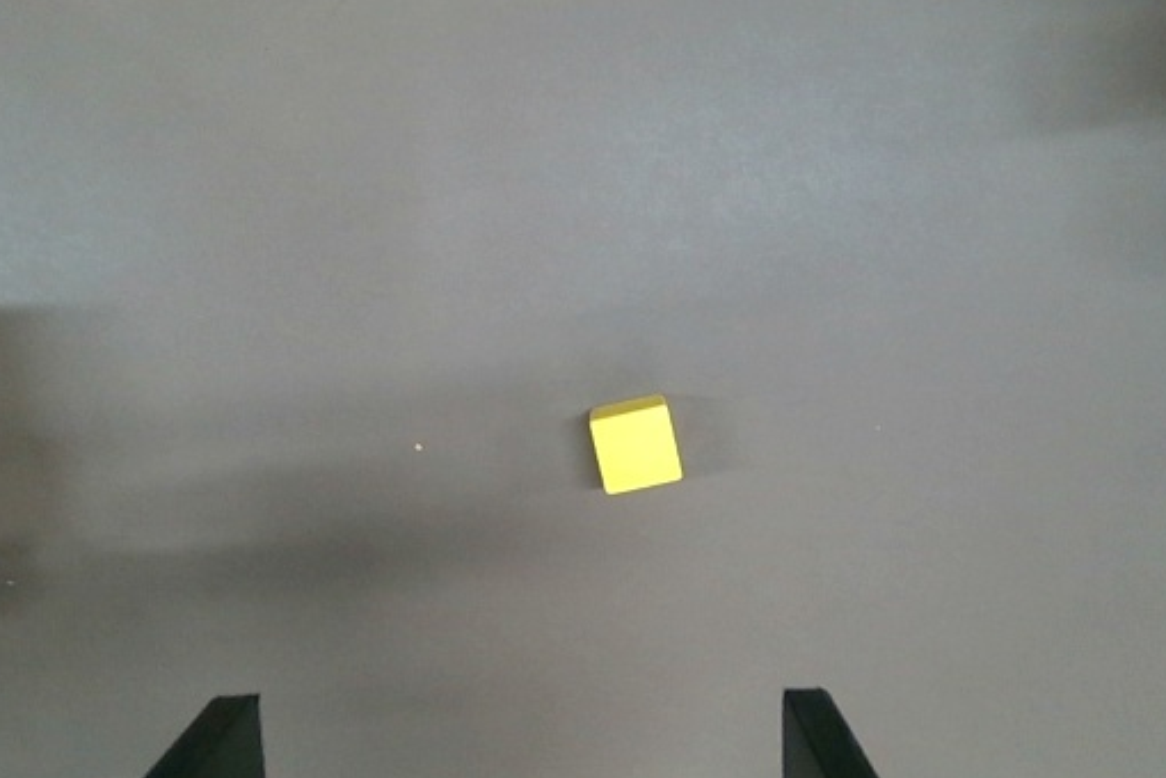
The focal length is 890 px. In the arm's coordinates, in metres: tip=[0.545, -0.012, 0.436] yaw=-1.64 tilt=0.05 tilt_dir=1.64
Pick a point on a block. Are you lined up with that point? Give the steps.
Block: pixel (639, 445)
Where the gripper would land: (594, 394)
Offset right in the image: about 0.029 m
Offset up in the image: about -0.025 m
Image right, in the arm's axes = (cos(yaw), sin(yaw)) = (cos(-1.64), sin(-1.64)) = (-0.069, -0.998)
Image up, in the arm's axes = (-sin(yaw), cos(yaw)) = (0.998, -0.069)
Move = offset right * image right + offset up * image up = 0.029 * (-0.069, -0.998) + (-0.025) * (0.998, -0.069) = (-0.027, -0.027) m
Target = tip + move = (0.545, -0.012) + (-0.027, -0.027) = (0.518, -0.039) m
Length of the move = sqrt((-0.027)^2 + (-0.027)^2) = 0.038 m
Lined up (within 0.02 m)? 0.038 >= 0.02, so no
